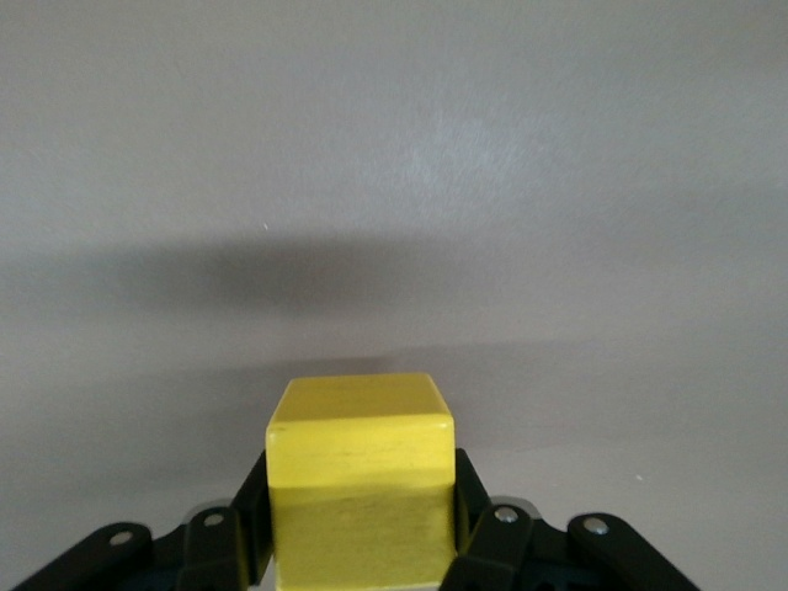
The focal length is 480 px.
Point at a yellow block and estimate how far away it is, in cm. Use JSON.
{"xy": [360, 446], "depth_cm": 12.1}
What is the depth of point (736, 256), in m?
0.215
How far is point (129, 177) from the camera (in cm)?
19.3
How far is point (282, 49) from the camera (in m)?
0.189
